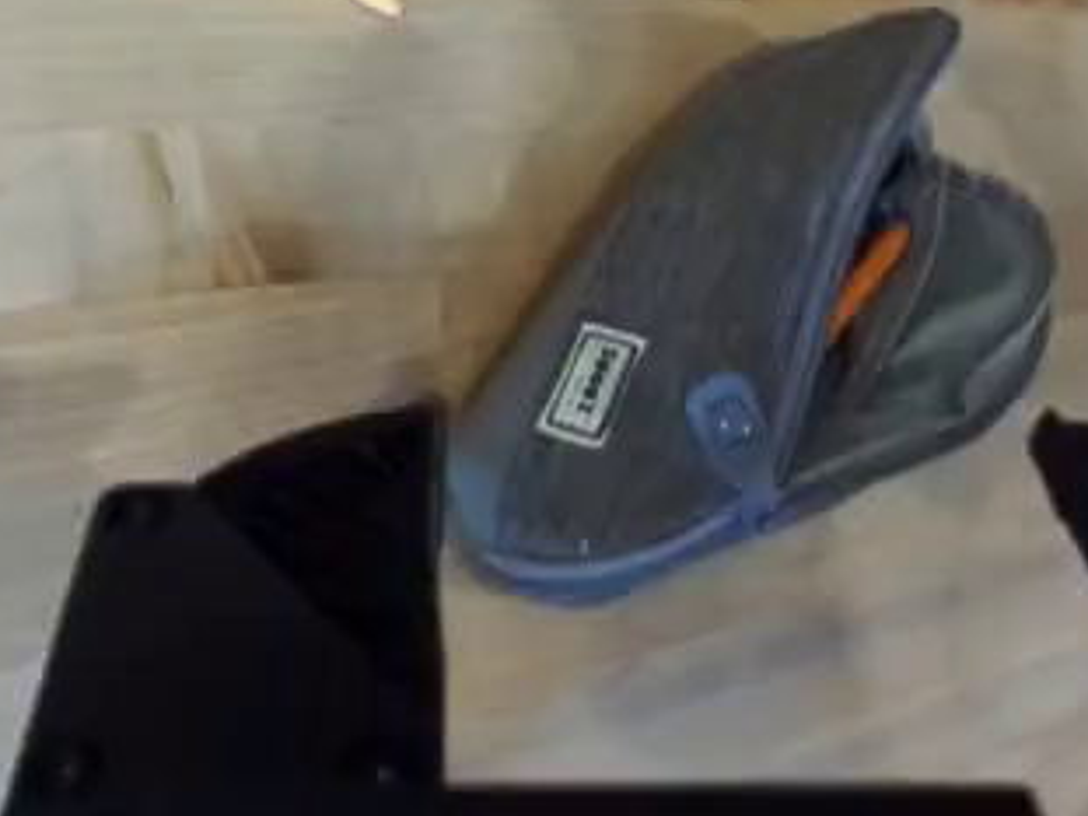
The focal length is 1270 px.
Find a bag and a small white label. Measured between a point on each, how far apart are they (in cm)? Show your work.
Bag: at (666, 429), depth ≈ 35.3 cm
Small white label: at (606, 351), depth ≈ 37.0 cm
Gap across the image ≈ 2.6 cm
Depth gap = 37.0 − 35.3 = 1.7 cm
Distance = √(gap across the image² + depth gap²) = √(2.6² + 1.7²) = 3.1 cm
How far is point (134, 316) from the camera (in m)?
0.349
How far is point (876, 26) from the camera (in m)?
0.390
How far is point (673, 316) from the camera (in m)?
0.366
